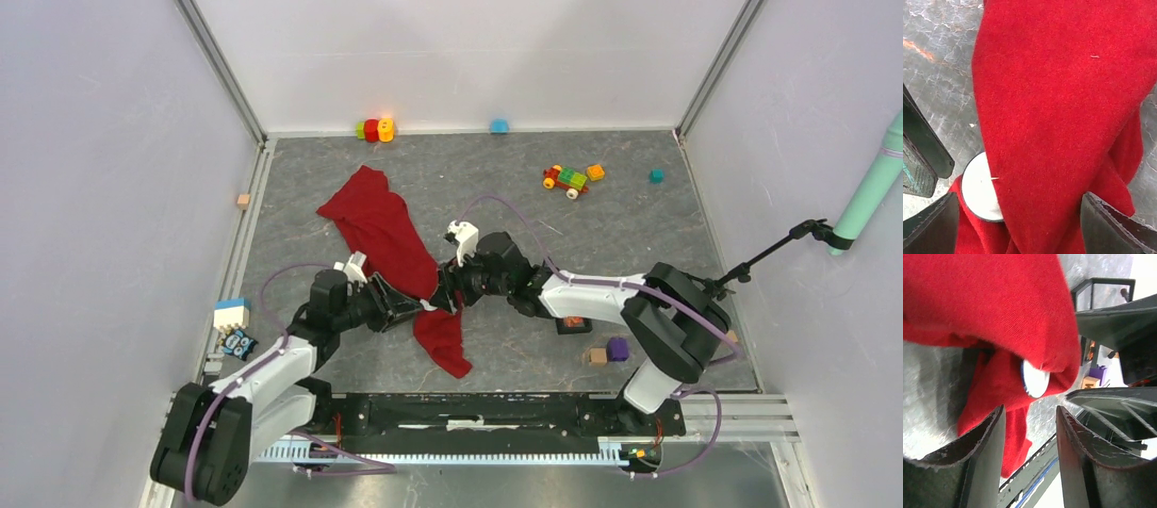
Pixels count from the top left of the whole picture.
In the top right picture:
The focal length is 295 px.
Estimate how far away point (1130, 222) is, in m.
0.10
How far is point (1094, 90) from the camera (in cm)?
15.9
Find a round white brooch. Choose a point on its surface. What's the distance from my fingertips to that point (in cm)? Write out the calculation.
Where the fingertips would meet: at (1018, 197), depth ≈ 15.0 cm
Round white brooch: at (981, 197), depth ≈ 16.9 cm
Ahead = object depth - fingertip depth = 16.9 - 15.0 = 1.9 cm
Right of the fingertips ≈ -2.2 cm
Down from the fingertips ≈ 0.2 cm
Total distance = √(ahead² + right² + down²) = √(1.9² + (-2.2)² + 0.2²) = 2.9 cm
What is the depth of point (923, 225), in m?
0.10
